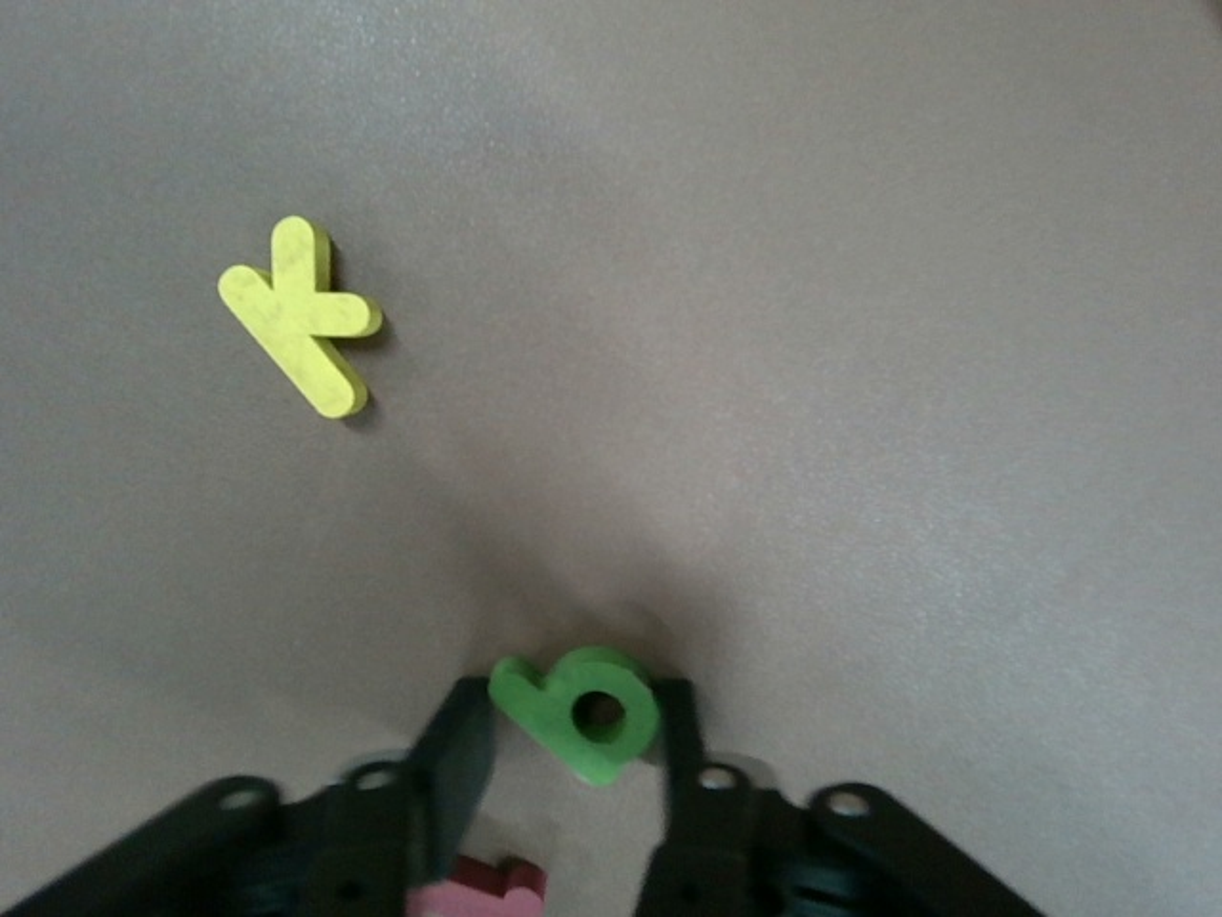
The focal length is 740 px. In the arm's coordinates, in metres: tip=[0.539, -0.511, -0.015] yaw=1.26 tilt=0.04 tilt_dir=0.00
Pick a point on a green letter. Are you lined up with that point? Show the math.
Green letter: pixel (583, 713)
Where the gripper would land: (570, 746)
Error right in the picture ~ 0.004 m
Error up in the picture ~ 0.014 m
Picture right, in the arm's axes = (cos(yaw), sin(yaw)) = (cos(1.26), sin(1.26)) = (0.306, 0.952)
Picture up, in the arm's axes = (-sin(yaw), cos(yaw)) = (-0.952, 0.306)
Move = error right * picture right + error up * picture up = 0.004 * (0.306, 0.952) + 0.014 * (-0.952, 0.306) = (-0.012, 0.008) m
Goal = tip + move = (0.539, -0.511) + (-0.012, 0.008) = (0.527, -0.503) m
Length of the move = sqrt((-0.012)**2 + 0.008**2) = 0.014 m
Lined up (within 0.02 m)? 0.014 < 0.02, so yes
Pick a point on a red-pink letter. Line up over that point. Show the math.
Red-pink letter: pixel (485, 891)
Where the gripper would land: (570, 746)
Error right in the picture ~ -0.017 m
Error up in the picture ~ -0.024 m
Picture right, in the arm's axes = (cos(yaw), sin(yaw)) = (cos(1.26), sin(1.26)) = (0.306, 0.952)
Picture up, in the arm's axes = (-sin(yaw), cos(yaw)) = (-0.952, 0.306)
Move = error right * picture right + error up * picture up = -0.017 * (0.306, 0.952) + (-0.024) * (-0.952, 0.306) = (0.018, -0.024) m
Goal = tip + move = (0.539, -0.511) + (0.018, -0.024) = (0.557, -0.535) m
Length of the move = sqrt(0.018**2 + (-0.024)**2) = 0.030 m
Lined up to begin with (within 0.02 m)? 0.030 >= 0.02, so no
